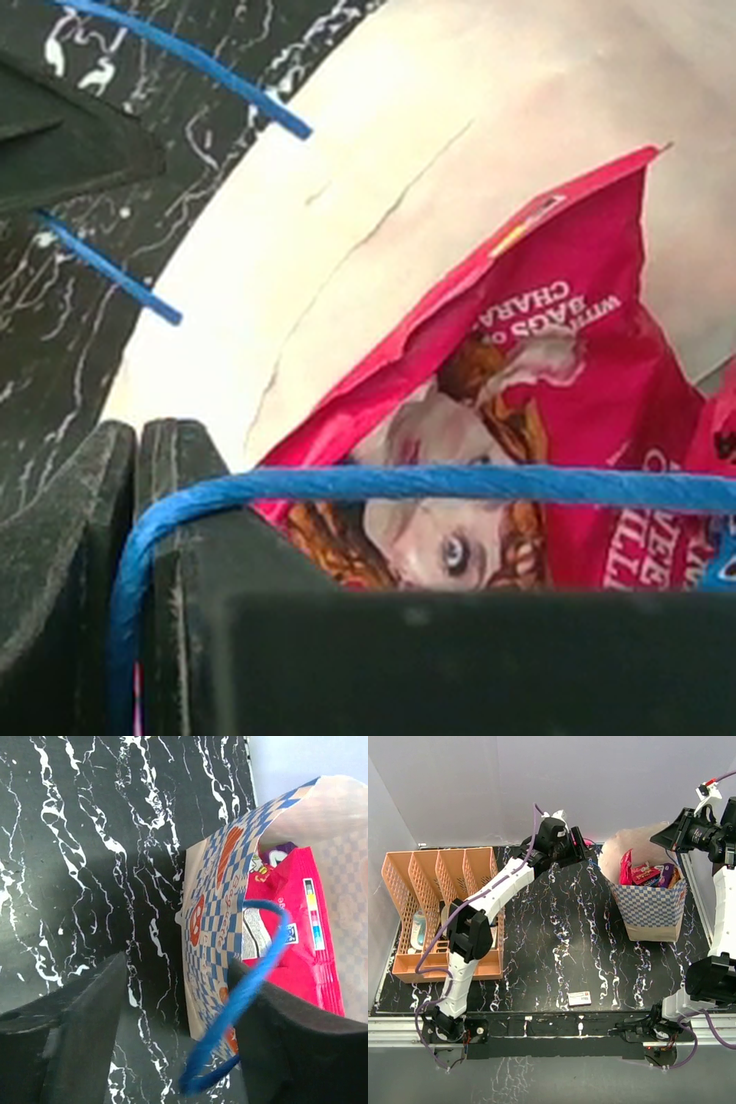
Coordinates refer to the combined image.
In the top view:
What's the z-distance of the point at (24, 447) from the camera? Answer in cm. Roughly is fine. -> I'd estimate 60cm.
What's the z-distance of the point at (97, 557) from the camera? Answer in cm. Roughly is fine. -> Roughly 10cm from the viewpoint.
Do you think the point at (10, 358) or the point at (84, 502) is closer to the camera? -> The point at (84, 502) is closer.
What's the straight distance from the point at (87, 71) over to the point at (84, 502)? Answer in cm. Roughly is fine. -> Best guess: 61cm.
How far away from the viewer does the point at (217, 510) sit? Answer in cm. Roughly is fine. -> Roughly 11cm.
